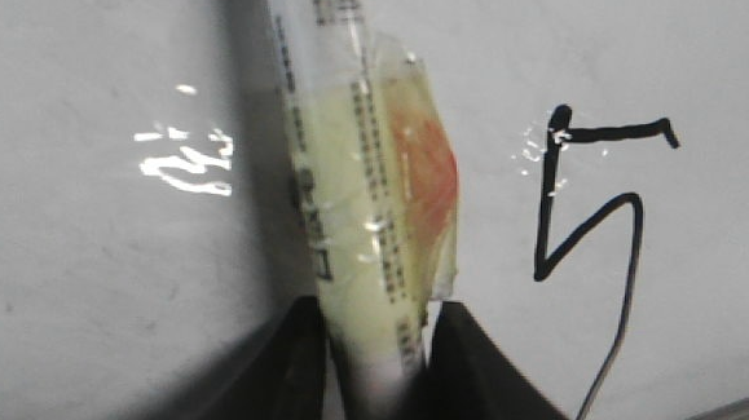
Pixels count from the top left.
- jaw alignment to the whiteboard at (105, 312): 4 centimeters to the left, then 2 centimeters up.
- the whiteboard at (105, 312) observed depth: 9 centimeters.
